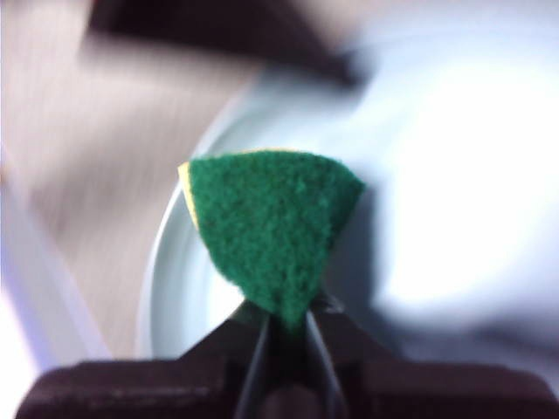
**Question:** Tell me: the surface at 210,323 or the surface at 467,250, which is nearer the camera?
**Answer:** the surface at 467,250

**Question:** When you look at this photo, can you tell me which of the two, the surface at 327,339 or the surface at 433,63, is positioned farther away from the camera that took it?
**Answer:** the surface at 433,63

**Question:** From the camera, how far is the surface at 290,196 (cm)?
**Answer:** about 11.5 centimeters

**Question:** Determine the distance from the surface at 290,196 to the surface at 467,250. Answer in cm.
**Answer:** about 7.9 centimeters

**Question:** Distance from camera to the surface at 426,60: does it exceed 10 centimeters?
**Answer:** yep

**Question:** What's the distance between the surface at 210,323 and the surface at 433,63 (cm)?
**Answer:** about 16.2 centimeters

**Question:** Judging from the image, how far is the surface at 327,339 from the surface at 426,60 (cm)?
**Answer:** about 12.5 centimeters

